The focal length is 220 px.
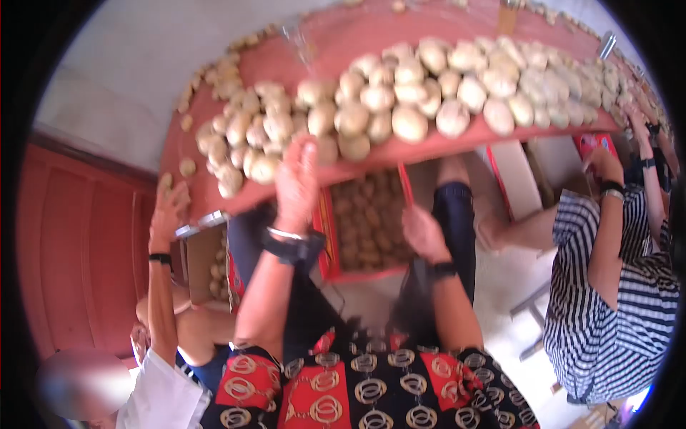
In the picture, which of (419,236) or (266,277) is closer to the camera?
(266,277)

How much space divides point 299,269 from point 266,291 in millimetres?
73

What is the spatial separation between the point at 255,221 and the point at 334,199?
1.240 ft

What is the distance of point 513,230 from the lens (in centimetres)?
53.7

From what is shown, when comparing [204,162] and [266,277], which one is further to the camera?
[204,162]

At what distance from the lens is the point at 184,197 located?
462 millimetres

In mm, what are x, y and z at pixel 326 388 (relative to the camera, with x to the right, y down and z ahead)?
(-27, 183, 204)

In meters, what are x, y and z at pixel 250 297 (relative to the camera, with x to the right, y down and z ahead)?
(-0.141, 0.097, 0.278)

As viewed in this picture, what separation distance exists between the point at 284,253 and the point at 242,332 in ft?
0.45

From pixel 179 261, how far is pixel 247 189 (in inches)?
33.95

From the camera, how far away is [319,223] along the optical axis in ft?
1.97

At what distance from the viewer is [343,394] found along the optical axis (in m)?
0.20

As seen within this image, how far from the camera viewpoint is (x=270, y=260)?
0.28 meters

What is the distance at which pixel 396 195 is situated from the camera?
73.0cm

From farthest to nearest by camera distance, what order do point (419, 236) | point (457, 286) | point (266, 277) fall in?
point (419, 236) → point (457, 286) → point (266, 277)

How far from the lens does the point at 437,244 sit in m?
0.41

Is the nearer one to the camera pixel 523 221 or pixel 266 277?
pixel 266 277

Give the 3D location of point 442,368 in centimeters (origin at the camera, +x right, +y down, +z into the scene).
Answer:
(11.9, 18.1, 22.5)

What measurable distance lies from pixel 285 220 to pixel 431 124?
0.995ft

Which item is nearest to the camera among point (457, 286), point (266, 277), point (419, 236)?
point (266, 277)

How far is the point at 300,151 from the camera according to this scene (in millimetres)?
289

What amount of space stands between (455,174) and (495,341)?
0.66 metres

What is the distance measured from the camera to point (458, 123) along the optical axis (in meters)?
0.32
